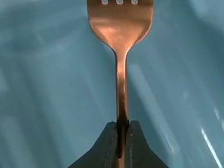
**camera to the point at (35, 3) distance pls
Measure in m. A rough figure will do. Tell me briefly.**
About 0.28 m from the camera.

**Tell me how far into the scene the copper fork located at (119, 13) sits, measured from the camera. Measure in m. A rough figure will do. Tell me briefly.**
It's roughly 0.13 m from the lens.

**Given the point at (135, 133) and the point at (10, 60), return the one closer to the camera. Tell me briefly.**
The point at (135, 133) is nearer the lens.

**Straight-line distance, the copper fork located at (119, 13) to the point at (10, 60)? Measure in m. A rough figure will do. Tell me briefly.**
Estimated: 0.22 m.

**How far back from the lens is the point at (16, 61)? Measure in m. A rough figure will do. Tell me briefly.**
The camera is 0.33 m from the point at (16, 61).

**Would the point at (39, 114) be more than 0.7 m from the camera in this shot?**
Nope.

